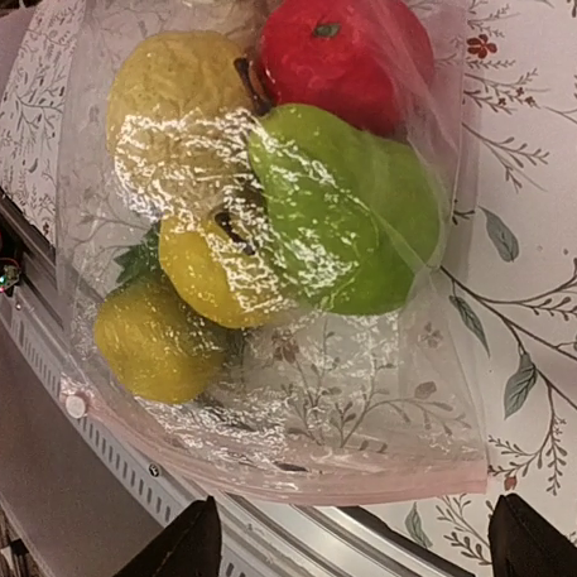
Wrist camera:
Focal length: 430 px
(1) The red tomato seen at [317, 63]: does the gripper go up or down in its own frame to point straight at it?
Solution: Up
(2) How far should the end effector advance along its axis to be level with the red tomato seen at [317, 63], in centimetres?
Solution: 9.8 centimetres
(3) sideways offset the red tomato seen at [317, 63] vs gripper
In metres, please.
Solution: Left by 0.012 metres
